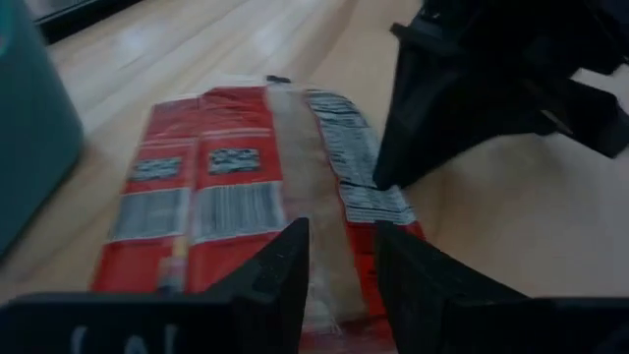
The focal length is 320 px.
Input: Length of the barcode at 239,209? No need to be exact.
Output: Around 41 millimetres
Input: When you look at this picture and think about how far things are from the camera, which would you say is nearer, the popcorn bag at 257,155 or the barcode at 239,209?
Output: The barcode
